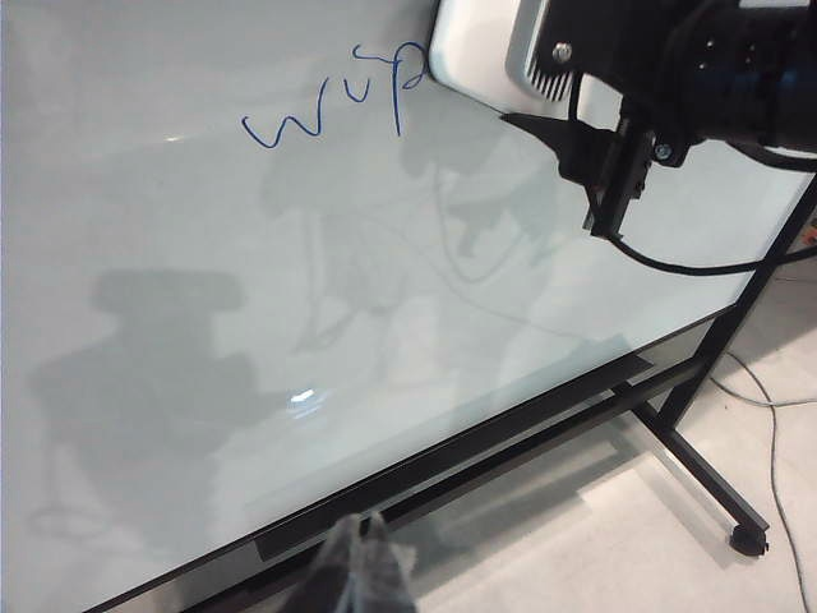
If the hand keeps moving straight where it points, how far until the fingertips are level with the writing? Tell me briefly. Close to 304 mm.
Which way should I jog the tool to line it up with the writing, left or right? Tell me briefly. Hmm, left.
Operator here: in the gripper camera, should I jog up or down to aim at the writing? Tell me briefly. Camera frame says up.
